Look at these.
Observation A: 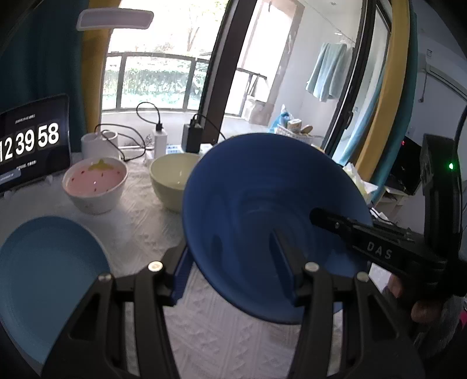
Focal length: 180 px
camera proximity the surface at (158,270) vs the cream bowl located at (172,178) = the surface at (158,270)
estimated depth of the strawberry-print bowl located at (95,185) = 264 millimeters
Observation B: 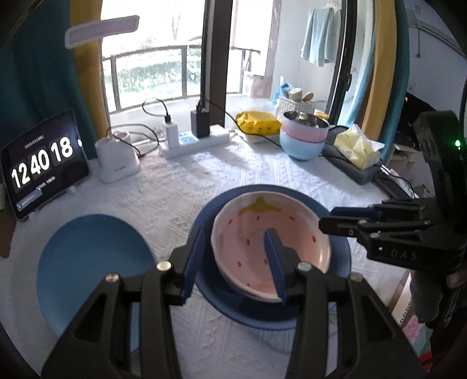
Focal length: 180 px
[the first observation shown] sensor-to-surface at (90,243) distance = 158 millimeters
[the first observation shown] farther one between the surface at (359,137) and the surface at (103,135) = the surface at (359,137)
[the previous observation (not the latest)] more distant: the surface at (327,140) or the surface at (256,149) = the surface at (327,140)
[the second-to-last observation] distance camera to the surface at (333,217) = 144 millimeters
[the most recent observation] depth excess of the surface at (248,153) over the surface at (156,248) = 213 millimeters
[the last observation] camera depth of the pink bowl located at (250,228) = 214 millimeters
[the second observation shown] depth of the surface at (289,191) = 219 millimeters
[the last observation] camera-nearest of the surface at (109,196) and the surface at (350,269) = the surface at (350,269)
